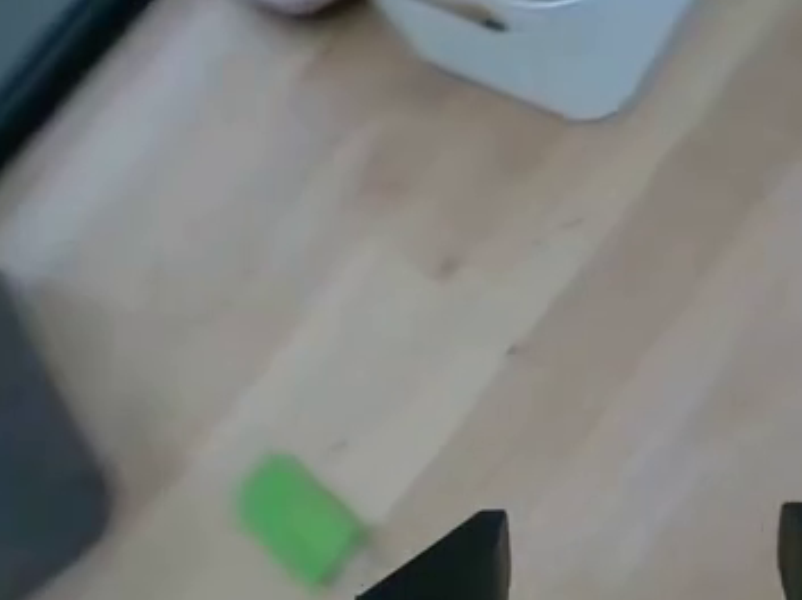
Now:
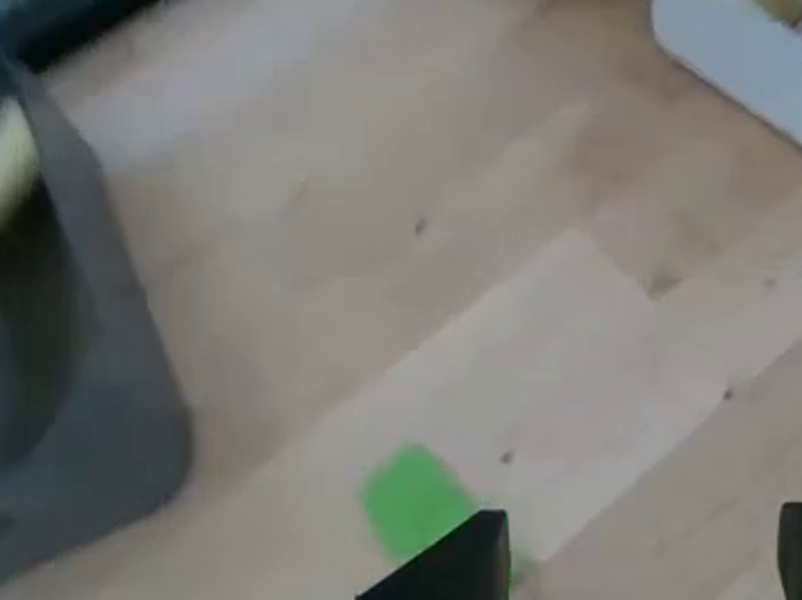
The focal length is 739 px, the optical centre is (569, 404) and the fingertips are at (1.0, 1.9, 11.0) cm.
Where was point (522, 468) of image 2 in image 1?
[353, 453]
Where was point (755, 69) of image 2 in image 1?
[487, 58]
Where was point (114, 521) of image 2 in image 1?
[51, 568]
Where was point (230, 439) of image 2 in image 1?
[135, 482]
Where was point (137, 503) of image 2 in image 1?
[69, 549]
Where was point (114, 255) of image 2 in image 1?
[22, 357]
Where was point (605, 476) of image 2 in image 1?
[417, 445]
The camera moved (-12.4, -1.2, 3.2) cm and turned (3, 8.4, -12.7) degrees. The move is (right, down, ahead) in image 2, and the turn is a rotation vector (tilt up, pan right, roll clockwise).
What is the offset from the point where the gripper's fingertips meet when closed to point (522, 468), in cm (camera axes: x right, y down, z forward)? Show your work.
Same point in image 1: (353, 453)
Lens distortion: small
With the camera's turn undone = (353, 453) rotated by (-3, -8.4, 12.7) degrees = (219, 431)
Disparity in x = 219 - 522 = -303 px
Pixels from centre = 219 - 569 = -350 px
Depth = (focal length * move right - pixels from centre * move ahead) / disparity = (739 * (-12.4) - (-350) * 3.2) / (-303) = (-9163.6 - (-1120)) / (-303) = -8043.6 / (-303) = 26.5 cm
Right of the camera = (x - centre x) * depth / focal length = (522 - 569) * 26.5 / 739 = -1.7 cm
Down from the camera = (y - centre y) * depth / focal length = (468 - 404) * 26.5 / 739 = 2.3 cm
From the fingertips = (right, down, depth) - fingertips = (-1.7, 2.3, 26.5) - (1.0, 1.9, 11.0) = (-2.7, 0.4, 15.5) cm
Between the fingers? no
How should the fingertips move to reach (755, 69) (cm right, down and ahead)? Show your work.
Same point in image 1: (487, 58)
Lens distortion: small
With the camera's turn undone = (487, 58) rotated by (-3, -8.4, 12.7) degrees = (454, 76)
Disparity in x = 454 - 755 = -301 px
Pixels from centre = 454 - 569 = -115 px
Depth = (focal length * move right - pixels from centre * move ahead) / disparity = (739 * (-12.4) - (-115) * 3.2) / (-301) = (-9163.6 - (-368)) / (-301) = -8795.6 / (-301) = 29.2 cm
Right of the camera: about 7.4 cm
Down from the camera: about -13.4 cm
From the fingertips = (right, down, depth) - fingertips = (7.4, -13.4, 29.2) - (1.0, 1.9, 11.0) = (6.4, -15.3, 18.2) cm
Between the fingers? no
